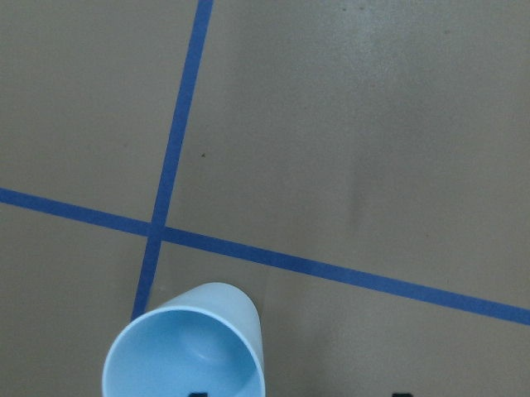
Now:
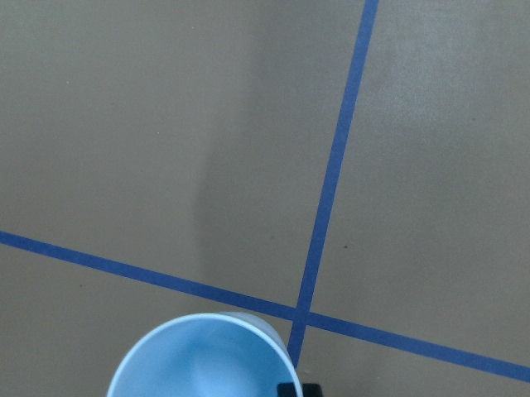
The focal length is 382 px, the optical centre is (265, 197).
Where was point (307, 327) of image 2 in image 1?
[163, 242]
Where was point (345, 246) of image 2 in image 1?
[203, 156]
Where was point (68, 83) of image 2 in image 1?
out of view
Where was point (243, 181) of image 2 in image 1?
[91, 83]
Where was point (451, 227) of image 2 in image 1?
[314, 134]
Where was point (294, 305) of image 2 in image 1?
[149, 220]
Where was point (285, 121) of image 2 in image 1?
[137, 14]
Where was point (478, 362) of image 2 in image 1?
[336, 274]
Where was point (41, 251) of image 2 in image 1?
out of view
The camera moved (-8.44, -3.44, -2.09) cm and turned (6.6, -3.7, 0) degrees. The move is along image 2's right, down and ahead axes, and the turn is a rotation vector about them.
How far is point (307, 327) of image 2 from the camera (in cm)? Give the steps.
Match in image 1: (163, 242)
Lens distortion: small
With the camera's turn undone = (163, 242) rotated by (-6.6, 3.7, 0) degrees = (187, 286)
Disparity in x = 187 - 307 = -120 px
Pixels from centre = 187 - 265 = -78 px
Depth = (focal length * move right - pixels from centre * move ahead) / disparity = (382 * (-8.44) - (-78) * (-2.09)) / (-120) = (-3224.08 - 163.02) / (-120) = -3387.1 / (-120) = 28.2 cm
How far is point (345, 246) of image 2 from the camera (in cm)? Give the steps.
Match in image 1: (203, 156)
Lens distortion: small
With the camera's turn undone = (203, 156) rotated by (-6.6, 3.7, 0) degrees = (228, 200)
Disparity in x = 228 - 345 = -117 px
Pixels from centre = 228 - 265 = -37 px
Depth = (focal length * move right - pixels from centre * move ahead) / disparity = (382 * (-8.44) - (-37) * (-2.09)) / (-117) = (-3224.08 - 77.33) / (-117) = -3301.41 / (-117) = 28.2 cm
